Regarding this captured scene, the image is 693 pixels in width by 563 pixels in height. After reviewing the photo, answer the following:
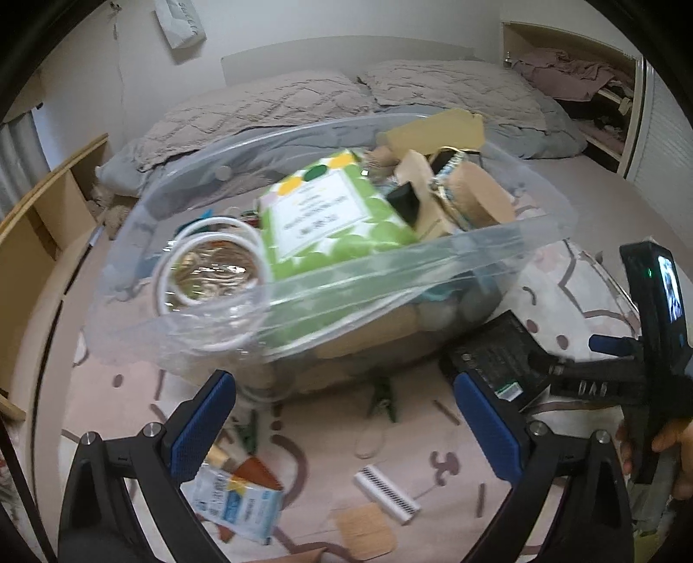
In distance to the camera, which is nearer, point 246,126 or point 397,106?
point 246,126

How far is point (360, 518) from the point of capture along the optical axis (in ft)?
0.582

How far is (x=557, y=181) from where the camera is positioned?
550 mm

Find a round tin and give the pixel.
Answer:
[212, 268]

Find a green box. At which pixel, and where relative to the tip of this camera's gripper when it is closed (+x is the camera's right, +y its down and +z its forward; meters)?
[329, 216], offset (-0.010, -0.092, 0.054)

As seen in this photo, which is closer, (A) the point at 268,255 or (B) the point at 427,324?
(A) the point at 268,255

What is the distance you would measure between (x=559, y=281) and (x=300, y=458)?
44.6cm

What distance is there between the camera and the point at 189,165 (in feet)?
0.834

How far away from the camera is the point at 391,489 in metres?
0.184

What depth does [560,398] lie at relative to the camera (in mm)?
218

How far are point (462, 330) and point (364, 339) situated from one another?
116 millimetres

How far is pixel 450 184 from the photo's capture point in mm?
174

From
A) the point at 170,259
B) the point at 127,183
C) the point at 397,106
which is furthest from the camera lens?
the point at 397,106

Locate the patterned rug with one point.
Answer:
(563, 276)

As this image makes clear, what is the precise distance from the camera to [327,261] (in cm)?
16.8

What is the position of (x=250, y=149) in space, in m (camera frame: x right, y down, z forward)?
(-0.112, -0.175, 0.269)

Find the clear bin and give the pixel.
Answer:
(329, 276)

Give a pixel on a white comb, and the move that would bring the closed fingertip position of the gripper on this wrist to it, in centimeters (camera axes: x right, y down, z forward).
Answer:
[386, 494], offset (3.7, 13.5, 4.9)

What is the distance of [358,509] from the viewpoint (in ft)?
0.608

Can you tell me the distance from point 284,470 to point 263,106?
0.761 m

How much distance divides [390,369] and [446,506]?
0.519 feet

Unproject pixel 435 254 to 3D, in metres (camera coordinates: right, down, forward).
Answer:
(0.043, -0.020, 0.119)

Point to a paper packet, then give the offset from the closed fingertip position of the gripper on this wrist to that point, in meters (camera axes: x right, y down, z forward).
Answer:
[243,507], offset (-0.095, 0.165, 0.049)
